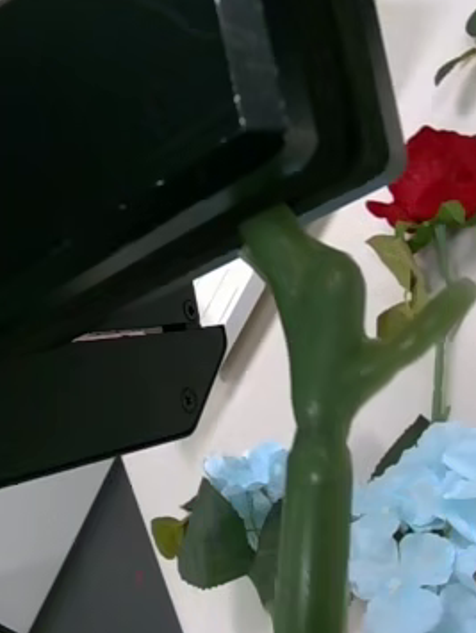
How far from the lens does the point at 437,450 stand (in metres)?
0.380

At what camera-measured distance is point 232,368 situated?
761 mm

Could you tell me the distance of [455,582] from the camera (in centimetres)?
33.0

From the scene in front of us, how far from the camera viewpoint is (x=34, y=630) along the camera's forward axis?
3137 millimetres

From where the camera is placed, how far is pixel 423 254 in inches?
22.12

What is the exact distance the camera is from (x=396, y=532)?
0.358m

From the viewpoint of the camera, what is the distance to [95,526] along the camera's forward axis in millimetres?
2903

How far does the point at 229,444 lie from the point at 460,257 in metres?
0.310

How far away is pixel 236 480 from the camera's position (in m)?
0.535

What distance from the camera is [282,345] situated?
0.691m

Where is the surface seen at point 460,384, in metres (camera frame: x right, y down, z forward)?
(0.151, 0.046, 0.480)

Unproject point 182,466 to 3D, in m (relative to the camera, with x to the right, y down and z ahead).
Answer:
(-0.063, 0.170, 0.784)

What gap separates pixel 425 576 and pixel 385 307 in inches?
10.91

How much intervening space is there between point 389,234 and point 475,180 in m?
0.119

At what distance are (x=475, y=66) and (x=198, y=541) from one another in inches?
17.58

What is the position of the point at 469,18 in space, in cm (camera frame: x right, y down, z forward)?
(19.2, -24.6, 60.7)
